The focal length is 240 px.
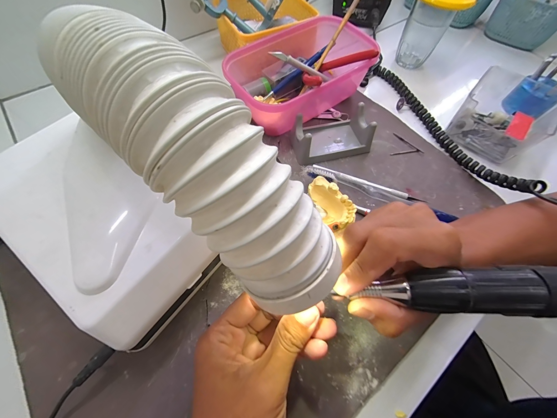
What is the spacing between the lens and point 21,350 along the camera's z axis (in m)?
0.194

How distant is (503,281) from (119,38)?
0.729ft

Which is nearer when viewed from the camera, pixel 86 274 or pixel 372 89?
pixel 86 274

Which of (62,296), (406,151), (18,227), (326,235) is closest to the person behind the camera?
(326,235)

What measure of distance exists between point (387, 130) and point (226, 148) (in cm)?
30.9

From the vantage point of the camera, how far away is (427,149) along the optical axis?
1.045 ft

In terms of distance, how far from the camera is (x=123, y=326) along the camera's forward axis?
0.158 metres

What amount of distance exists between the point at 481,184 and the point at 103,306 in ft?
1.317

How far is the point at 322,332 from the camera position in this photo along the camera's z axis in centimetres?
15.6

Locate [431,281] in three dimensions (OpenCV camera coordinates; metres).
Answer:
(0.093, 0.044, 0.143)

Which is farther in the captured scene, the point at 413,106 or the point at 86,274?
the point at 413,106

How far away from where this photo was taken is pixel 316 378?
19.3cm

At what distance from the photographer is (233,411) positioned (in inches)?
5.00

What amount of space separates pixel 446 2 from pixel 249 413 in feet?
1.621

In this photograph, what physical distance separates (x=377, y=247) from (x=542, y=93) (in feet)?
1.281

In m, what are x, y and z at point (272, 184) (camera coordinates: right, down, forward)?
(-0.003, -0.011, 0.102)

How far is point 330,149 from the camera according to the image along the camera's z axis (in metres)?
0.307

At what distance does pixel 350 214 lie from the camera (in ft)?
0.732

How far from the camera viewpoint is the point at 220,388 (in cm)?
13.9

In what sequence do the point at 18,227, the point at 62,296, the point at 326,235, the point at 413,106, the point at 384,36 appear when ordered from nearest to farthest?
the point at 326,235, the point at 62,296, the point at 18,227, the point at 413,106, the point at 384,36

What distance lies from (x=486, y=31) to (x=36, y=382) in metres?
0.818

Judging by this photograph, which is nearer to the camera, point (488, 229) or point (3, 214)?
point (3, 214)

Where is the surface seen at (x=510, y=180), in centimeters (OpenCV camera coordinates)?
(25.1, -3.1, 25.5)
